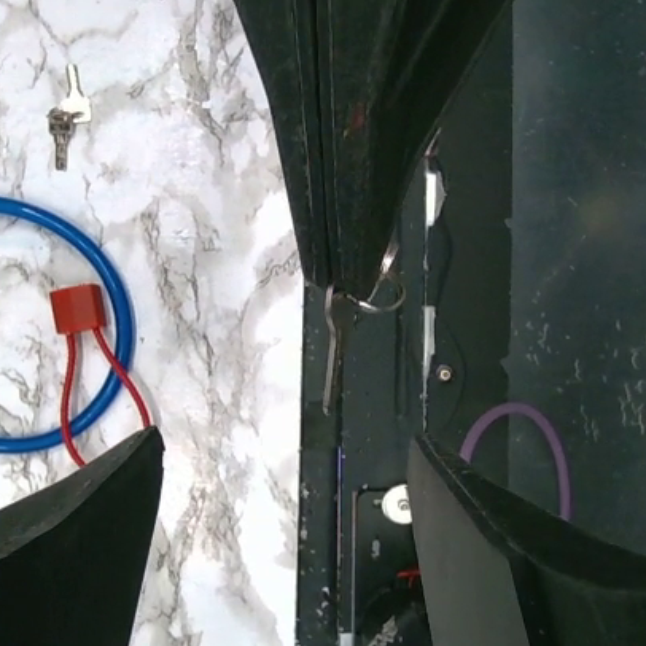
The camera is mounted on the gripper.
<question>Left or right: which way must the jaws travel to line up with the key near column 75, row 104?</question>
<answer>left</answer>
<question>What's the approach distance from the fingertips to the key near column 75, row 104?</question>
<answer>34.8 centimetres</answer>
